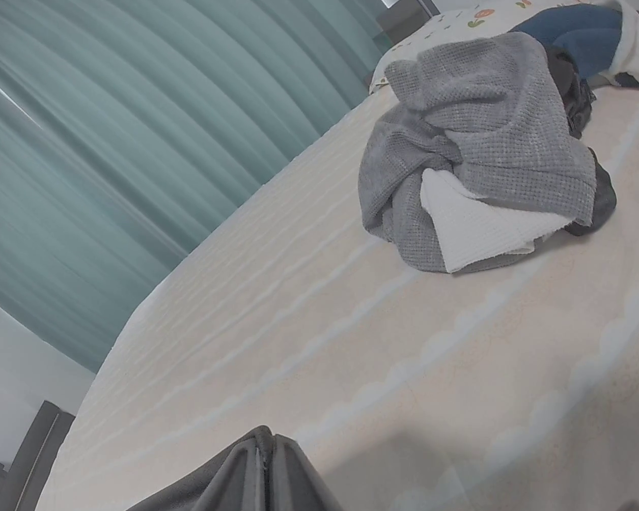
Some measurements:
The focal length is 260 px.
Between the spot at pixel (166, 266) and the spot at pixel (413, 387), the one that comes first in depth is the spot at pixel (413, 387).
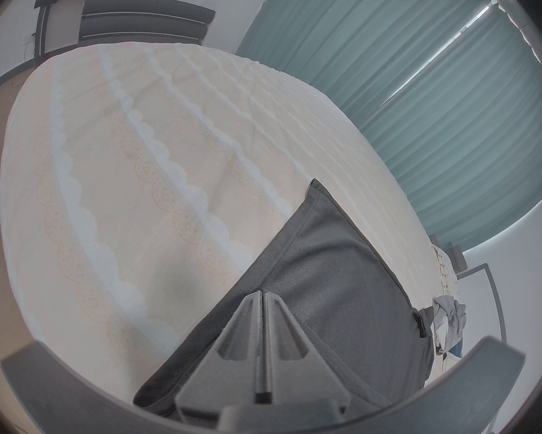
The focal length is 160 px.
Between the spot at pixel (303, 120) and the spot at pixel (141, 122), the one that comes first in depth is the spot at pixel (141, 122).
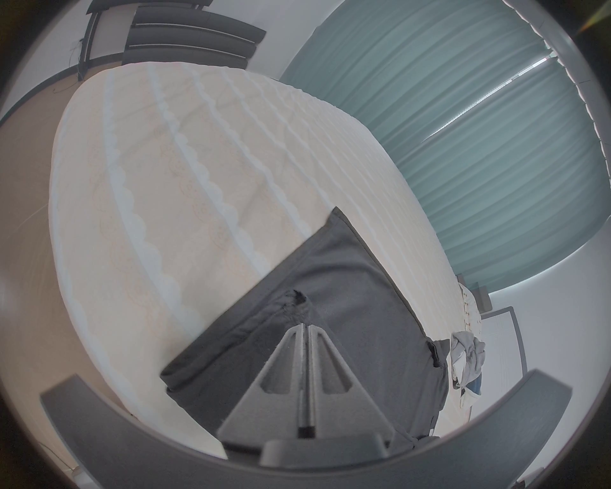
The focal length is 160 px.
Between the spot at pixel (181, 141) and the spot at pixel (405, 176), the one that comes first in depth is the spot at pixel (181, 141).
